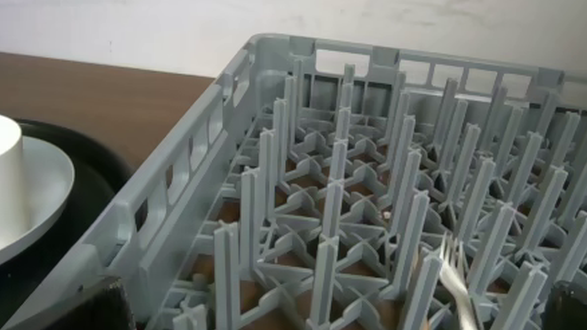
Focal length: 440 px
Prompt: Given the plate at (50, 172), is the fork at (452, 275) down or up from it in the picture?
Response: down

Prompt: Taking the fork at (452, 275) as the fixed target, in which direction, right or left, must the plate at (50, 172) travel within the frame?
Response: right

